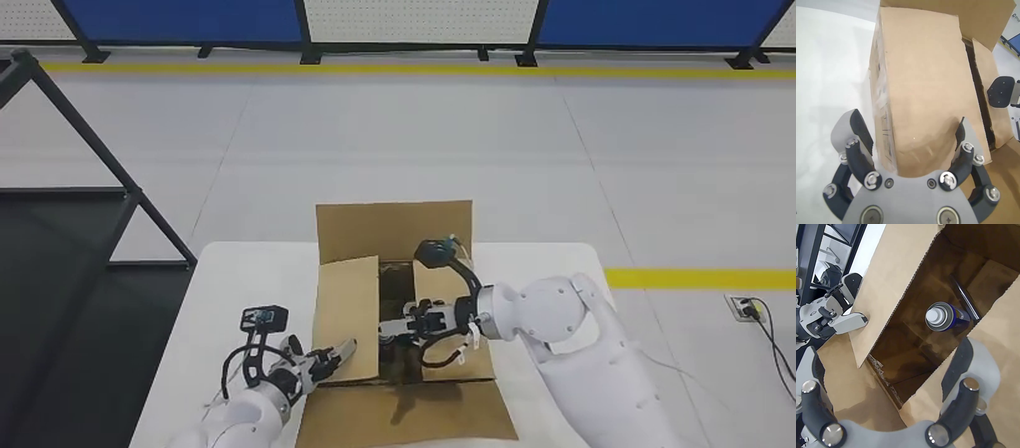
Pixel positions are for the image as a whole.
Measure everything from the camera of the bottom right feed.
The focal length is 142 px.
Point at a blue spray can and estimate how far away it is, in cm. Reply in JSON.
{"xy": [940, 317], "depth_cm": 18.8}
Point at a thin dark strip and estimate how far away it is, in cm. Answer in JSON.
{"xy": [964, 298], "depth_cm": 26.2}
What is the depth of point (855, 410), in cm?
19.8
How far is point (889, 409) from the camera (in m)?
0.188
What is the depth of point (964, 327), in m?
0.268
